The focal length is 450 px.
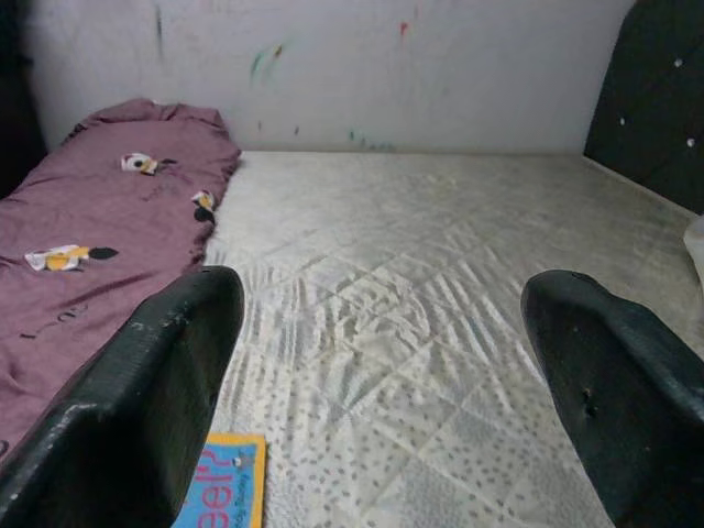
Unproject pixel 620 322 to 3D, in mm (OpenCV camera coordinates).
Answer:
(42, 9, 70)

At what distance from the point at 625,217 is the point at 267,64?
1093 mm

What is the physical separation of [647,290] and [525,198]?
1.463 ft

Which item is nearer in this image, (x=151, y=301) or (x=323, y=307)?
(x=151, y=301)

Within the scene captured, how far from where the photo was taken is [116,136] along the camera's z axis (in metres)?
1.222

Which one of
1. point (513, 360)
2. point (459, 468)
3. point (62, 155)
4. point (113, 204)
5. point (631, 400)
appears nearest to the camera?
point (631, 400)

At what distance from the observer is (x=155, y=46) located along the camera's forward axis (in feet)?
4.253

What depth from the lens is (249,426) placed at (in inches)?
20.54

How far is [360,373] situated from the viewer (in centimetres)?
60.3

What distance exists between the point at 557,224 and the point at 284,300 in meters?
0.698

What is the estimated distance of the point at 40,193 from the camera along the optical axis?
3.285 ft

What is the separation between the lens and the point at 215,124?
52.77 inches

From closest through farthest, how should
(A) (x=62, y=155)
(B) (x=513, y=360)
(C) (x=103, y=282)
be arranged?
(B) (x=513, y=360), (C) (x=103, y=282), (A) (x=62, y=155)

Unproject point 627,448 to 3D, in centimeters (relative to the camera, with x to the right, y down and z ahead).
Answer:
(4.1, 2.8, 6.7)

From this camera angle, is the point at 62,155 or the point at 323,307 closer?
the point at 323,307

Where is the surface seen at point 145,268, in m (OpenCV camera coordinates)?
(-0.355, 0.006, 0.759)

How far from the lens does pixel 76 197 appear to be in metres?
0.992

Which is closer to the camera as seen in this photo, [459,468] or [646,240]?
[459,468]

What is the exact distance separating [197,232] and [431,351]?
20.44 inches

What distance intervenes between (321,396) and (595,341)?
52.1 centimetres

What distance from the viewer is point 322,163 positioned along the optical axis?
1.366 m

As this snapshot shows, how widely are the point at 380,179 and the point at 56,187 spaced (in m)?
0.798

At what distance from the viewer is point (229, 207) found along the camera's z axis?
41.27 inches
